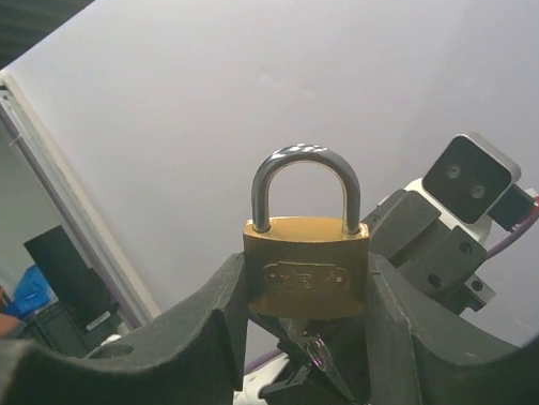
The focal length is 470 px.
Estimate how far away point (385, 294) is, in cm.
10.4
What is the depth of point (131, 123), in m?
0.74
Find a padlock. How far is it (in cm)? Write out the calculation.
Position in the image: (304, 251)
Endpoints: (305, 145), (305, 319)
Span in the image = 319 − 145 = 174 px
Real span ≈ 5.2 cm
Distance = focal length × real span ÷ span in the image = 470 × 5.2 ÷ 174 = 14.0 cm
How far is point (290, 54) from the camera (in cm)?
67.1
